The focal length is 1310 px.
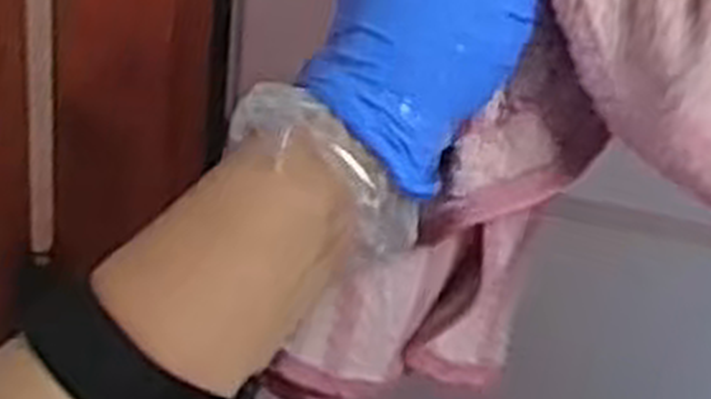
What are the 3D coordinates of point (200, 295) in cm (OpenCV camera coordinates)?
(-4.5, 2.8, 38.6)

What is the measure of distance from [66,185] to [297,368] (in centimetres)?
30.4

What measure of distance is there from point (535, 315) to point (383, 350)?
1.526ft

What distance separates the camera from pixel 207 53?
0.66 m

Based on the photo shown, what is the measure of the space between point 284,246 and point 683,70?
0.13 meters

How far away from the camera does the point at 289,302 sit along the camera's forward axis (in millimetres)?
402

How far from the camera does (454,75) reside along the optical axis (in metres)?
0.38

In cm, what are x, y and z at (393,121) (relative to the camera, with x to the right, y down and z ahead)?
(1.1, -2.3, 38.2)

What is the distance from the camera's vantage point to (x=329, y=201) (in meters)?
0.39

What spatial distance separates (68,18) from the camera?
0.66 metres

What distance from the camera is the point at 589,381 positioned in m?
0.91

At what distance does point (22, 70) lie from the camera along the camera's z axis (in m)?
0.67

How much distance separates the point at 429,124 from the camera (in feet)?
1.26

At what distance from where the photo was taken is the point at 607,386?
90.5 cm

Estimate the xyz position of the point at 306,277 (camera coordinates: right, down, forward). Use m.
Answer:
(-0.015, 0.024, 0.406)

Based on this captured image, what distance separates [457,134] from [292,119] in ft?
0.21

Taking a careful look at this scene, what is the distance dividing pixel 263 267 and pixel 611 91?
0.378ft

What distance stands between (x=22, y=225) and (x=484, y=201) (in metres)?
0.38
